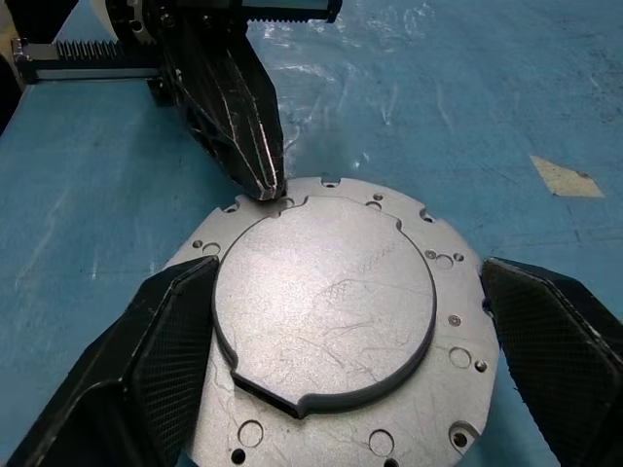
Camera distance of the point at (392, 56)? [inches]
9.6

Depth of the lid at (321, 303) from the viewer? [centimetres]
8.9

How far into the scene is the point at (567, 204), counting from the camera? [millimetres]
173

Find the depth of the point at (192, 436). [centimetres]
7.6

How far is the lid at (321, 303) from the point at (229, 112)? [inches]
2.7

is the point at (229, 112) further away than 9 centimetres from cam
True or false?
True.

